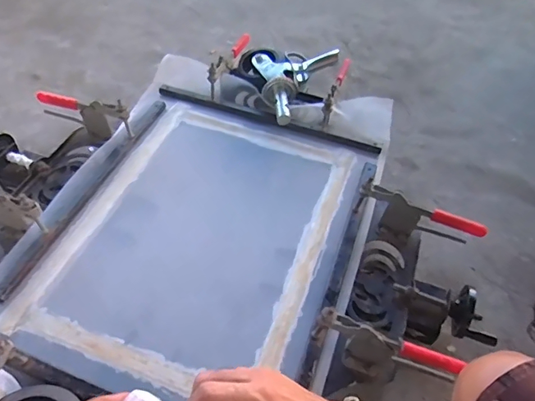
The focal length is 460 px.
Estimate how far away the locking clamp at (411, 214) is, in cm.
96.8
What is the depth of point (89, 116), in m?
1.10
